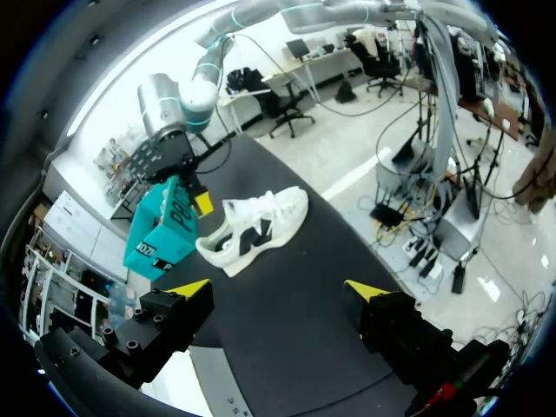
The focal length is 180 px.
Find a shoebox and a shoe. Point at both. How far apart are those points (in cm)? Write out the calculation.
Shoebox: pixel (162, 232), depth ~ 47.3 cm
Shoe: pixel (261, 223), depth ~ 39.5 cm
Gap across the image ~ 31.4 cm
Depth gap = 47.3 - 39.5 = 7.8 cm
Total distance = sqrt(gap across the image**2 + depth gap**2) = sqrt(31.4**2 + 7.8**2) = 32.4 cm
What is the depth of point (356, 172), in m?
1.454
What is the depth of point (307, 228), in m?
0.432
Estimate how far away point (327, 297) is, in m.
0.317
